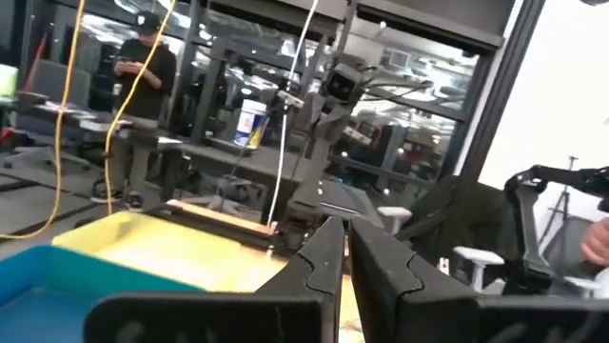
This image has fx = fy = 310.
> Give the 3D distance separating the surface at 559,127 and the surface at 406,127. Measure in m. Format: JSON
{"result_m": 1.39}
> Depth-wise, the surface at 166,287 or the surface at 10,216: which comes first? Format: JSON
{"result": "surface at 166,287"}
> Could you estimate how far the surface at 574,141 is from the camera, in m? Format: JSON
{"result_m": 2.79}
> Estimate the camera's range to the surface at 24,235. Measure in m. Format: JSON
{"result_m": 2.01}
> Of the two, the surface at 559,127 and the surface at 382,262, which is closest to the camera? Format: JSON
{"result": "surface at 382,262"}
